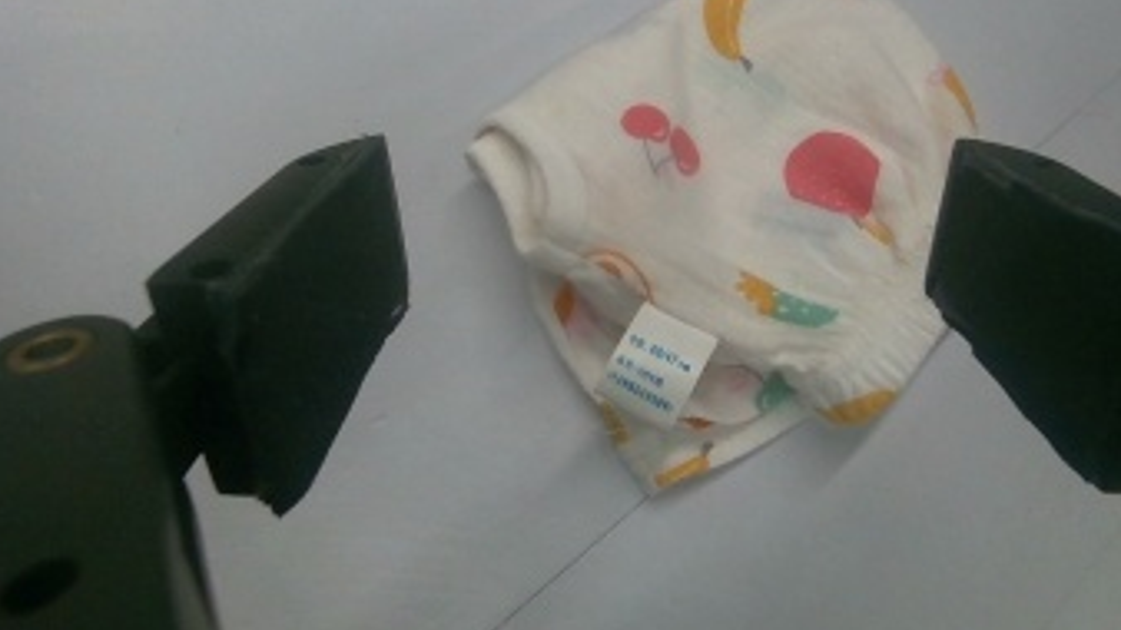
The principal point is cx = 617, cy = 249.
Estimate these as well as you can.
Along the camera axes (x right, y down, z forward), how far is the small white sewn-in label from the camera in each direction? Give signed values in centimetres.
(1.0, 2.4, 16.9)
